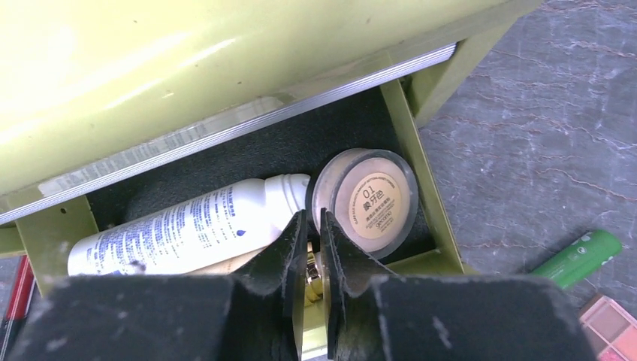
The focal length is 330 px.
### distance from camera to the green stick at (x=577, y=257) (millimeters)? Tell me briefly.
Roughly 200mm from the viewpoint.

### What's the distance from my viewpoint to the round tan compact at (x=372, y=199) (millimeters)? Tell me briefly.
Close to 155mm.

### Check which of pixel (x=526, y=110) and pixel (x=86, y=86) is farther from the camera. Answer in a sentence.
Pixel (x=526, y=110) lies farther out.

### Depth estimate for pixel (x=70, y=37), please. [millimeters] Tell me briefly.
Looks like 64mm.

